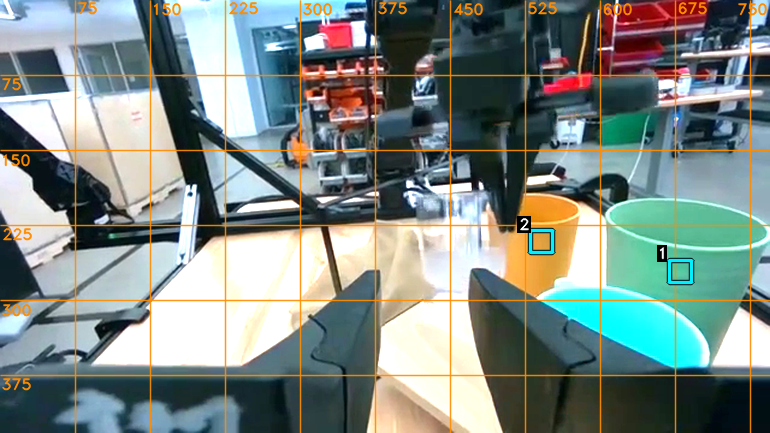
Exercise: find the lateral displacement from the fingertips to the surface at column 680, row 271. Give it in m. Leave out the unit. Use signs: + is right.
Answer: 0.155
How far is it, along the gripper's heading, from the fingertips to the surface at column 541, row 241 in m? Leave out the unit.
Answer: 0.193
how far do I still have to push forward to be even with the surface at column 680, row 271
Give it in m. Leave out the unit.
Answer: 0.099
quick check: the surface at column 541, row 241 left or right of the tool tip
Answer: right
